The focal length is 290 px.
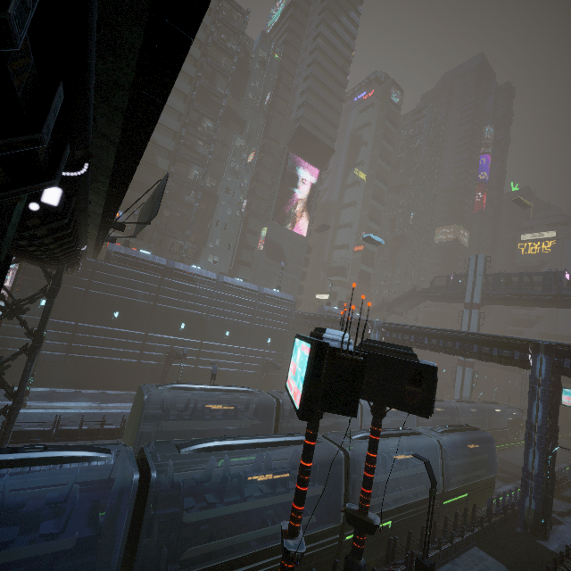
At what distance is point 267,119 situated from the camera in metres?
54.4

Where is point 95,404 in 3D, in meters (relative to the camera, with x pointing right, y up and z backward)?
(-15.86, -9.91, -23.77)

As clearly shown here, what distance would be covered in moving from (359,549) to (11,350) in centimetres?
2963

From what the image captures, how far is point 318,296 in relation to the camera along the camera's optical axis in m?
77.2

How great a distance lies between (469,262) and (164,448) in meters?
50.0

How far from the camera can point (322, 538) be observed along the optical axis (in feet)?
36.8

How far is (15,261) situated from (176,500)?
13.6 metres

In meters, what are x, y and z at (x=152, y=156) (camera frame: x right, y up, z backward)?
(-18.07, 17.47, -38.69)

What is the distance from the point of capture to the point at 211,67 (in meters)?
44.9

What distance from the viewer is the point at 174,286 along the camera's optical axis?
3116cm

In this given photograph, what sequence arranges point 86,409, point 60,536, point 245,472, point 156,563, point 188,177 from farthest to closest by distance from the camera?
point 188,177 > point 86,409 > point 245,472 > point 156,563 > point 60,536

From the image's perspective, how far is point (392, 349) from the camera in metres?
7.96

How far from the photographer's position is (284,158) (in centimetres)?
5278

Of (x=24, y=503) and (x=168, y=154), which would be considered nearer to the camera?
(x=24, y=503)

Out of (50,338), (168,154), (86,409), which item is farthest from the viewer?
(168,154)

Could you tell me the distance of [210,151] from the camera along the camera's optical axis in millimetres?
44375

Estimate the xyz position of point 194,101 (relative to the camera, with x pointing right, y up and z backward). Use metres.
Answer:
(-13.79, 27.79, -43.06)

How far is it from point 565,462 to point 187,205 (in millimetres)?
64475

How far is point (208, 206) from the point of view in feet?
167

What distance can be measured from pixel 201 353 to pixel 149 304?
800 centimetres

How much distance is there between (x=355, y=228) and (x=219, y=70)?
46943 millimetres

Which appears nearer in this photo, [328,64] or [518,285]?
[518,285]

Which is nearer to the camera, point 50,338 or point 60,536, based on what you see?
point 60,536
